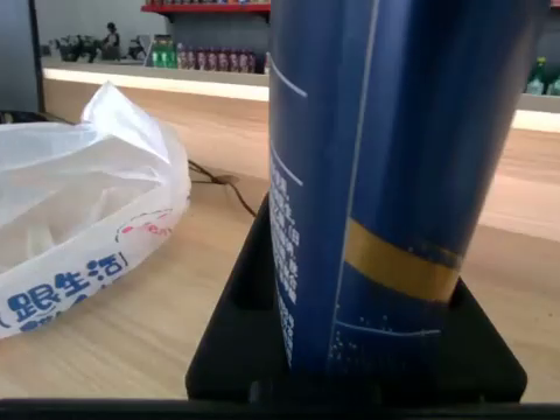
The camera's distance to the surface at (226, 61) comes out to 86 inches.
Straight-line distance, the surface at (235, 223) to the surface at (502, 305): 12 inches.
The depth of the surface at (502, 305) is 13 inches.
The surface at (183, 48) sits 88 inches from the camera.
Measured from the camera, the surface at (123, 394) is 11 inches away.
